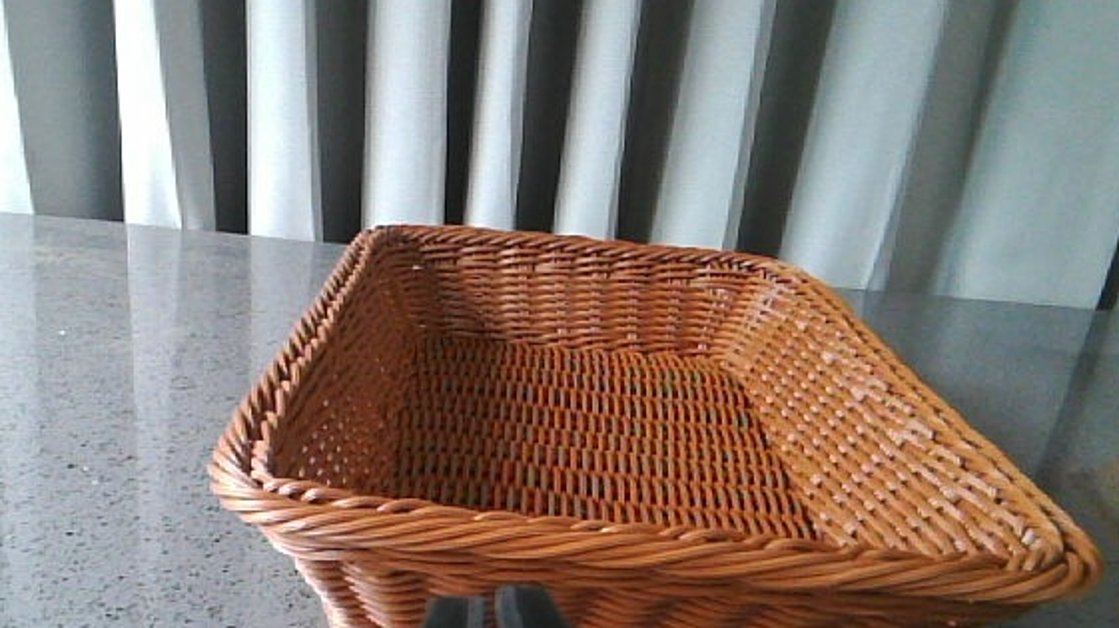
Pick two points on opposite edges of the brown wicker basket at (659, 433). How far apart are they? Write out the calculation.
Physical size ≈ 24.0 cm
Opposite edges: (230, 426), (1061, 511)
Size in the image = √((1061 − 230)² + (511 − 426)²) = 835 px
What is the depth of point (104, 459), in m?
0.41
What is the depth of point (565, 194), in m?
0.77
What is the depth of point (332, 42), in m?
0.75
